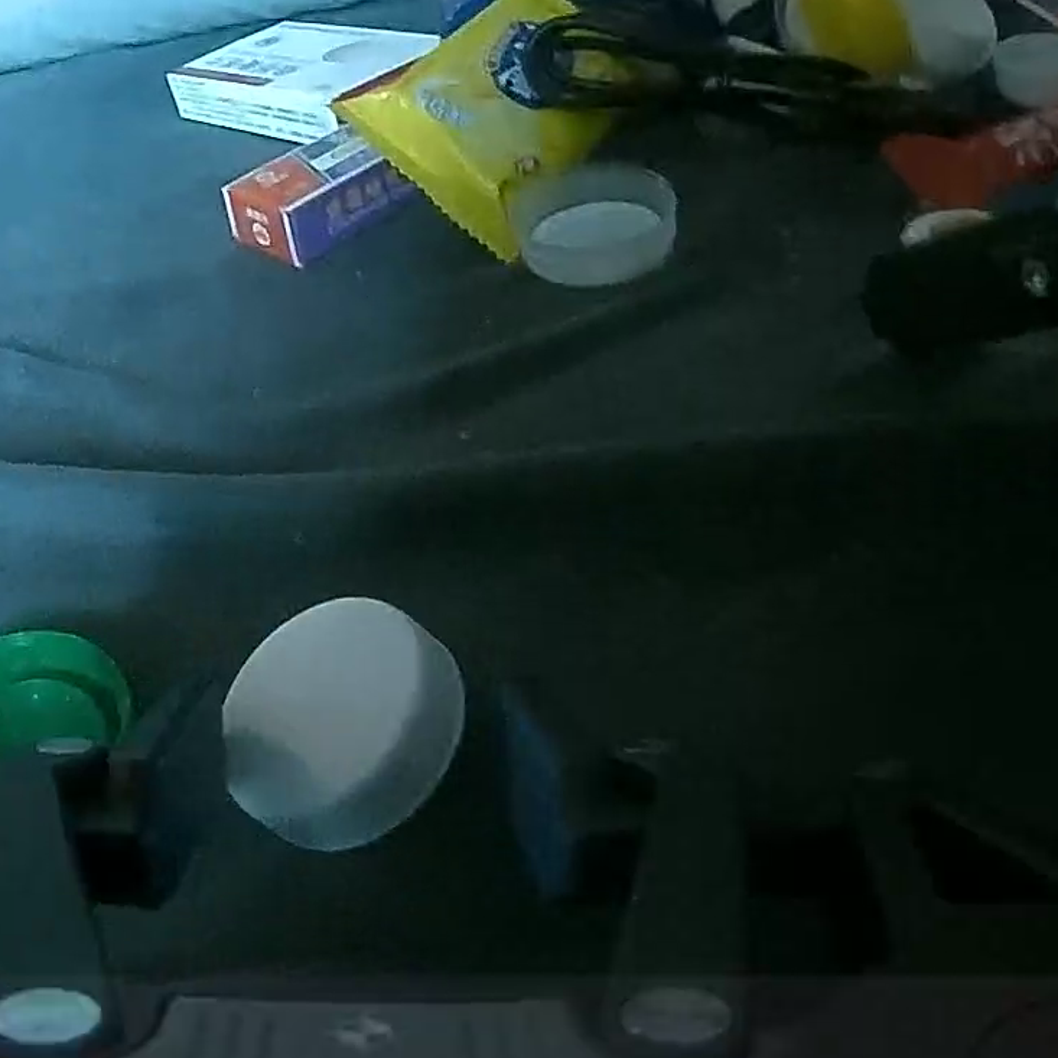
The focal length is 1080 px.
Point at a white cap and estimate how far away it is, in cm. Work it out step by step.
Pixel: (342, 719)
Edge pixels: (262, 823), (419, 625)
Apparent span = sqrt((419 - 262)^2 + (823 - 625)^2) = 253 px
Actual span: about 3.6 cm
Distance = focal length * actual span / apparent span = 1080 * 3.6 / 253 = 15.4 cm
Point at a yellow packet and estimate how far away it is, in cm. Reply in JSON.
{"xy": [439, 120], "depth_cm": 26.9}
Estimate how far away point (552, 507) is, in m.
0.190
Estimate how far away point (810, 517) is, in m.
0.174
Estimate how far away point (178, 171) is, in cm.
34.4
